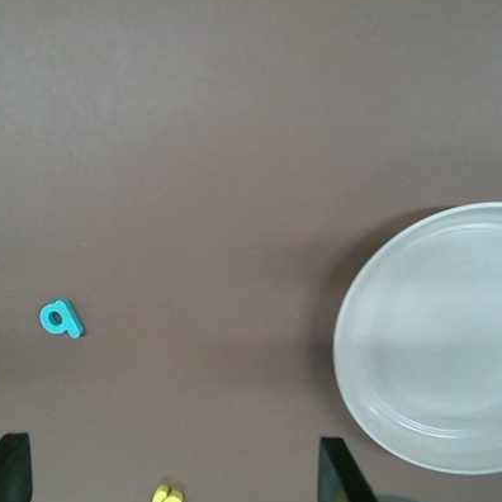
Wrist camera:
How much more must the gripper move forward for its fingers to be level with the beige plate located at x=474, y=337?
around 0.188 m
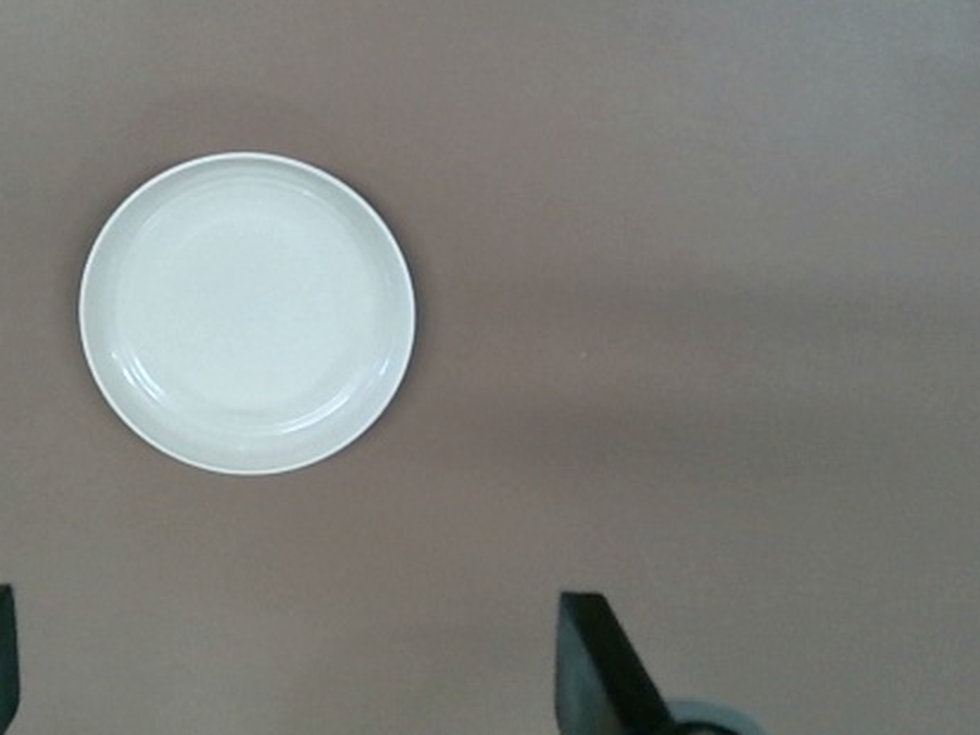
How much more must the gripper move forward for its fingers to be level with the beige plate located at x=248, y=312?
around 0.407 m
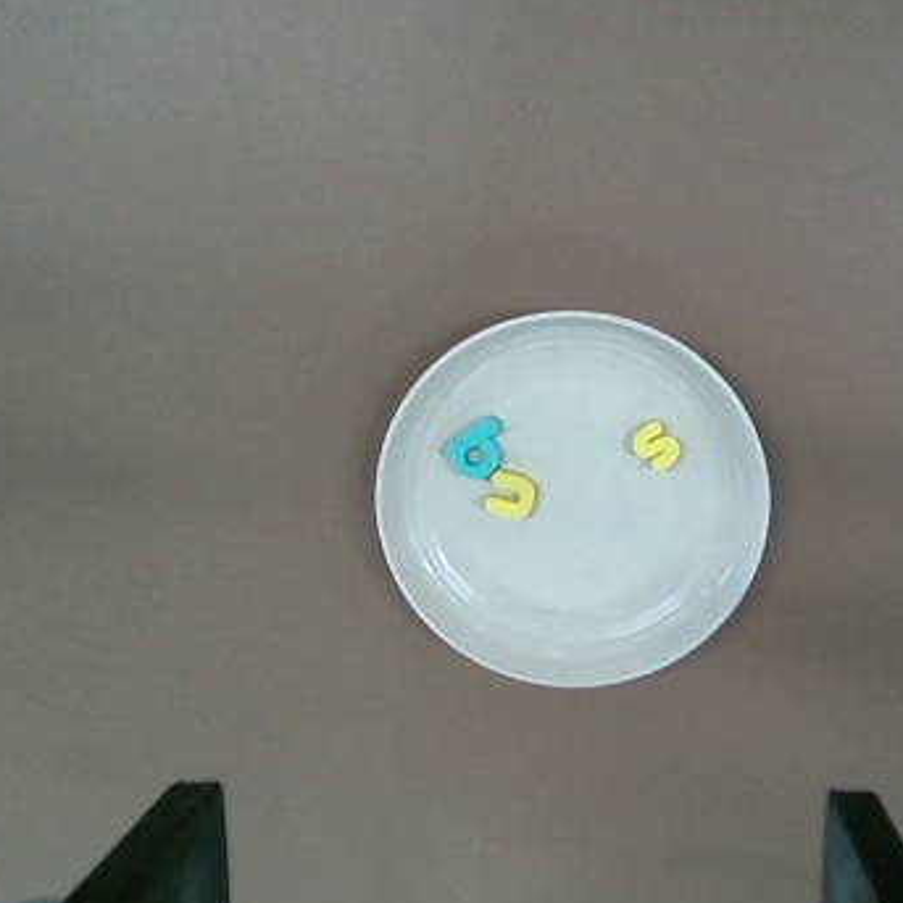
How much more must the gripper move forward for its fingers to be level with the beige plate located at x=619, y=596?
around 0.377 m
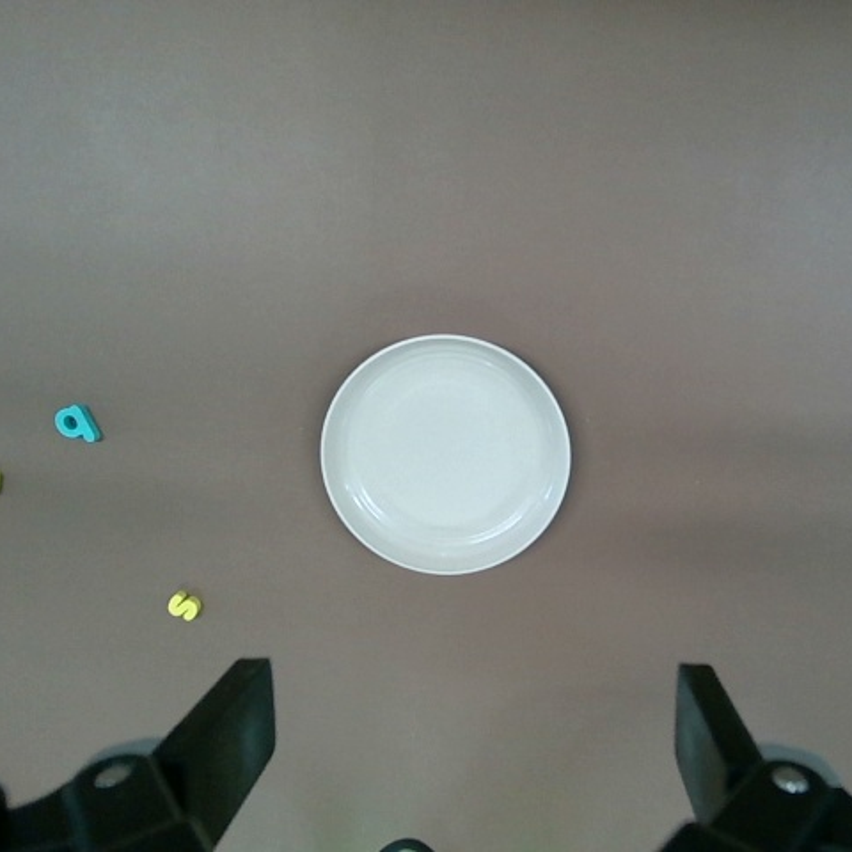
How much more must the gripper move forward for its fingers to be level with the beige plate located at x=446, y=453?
around 0.408 m
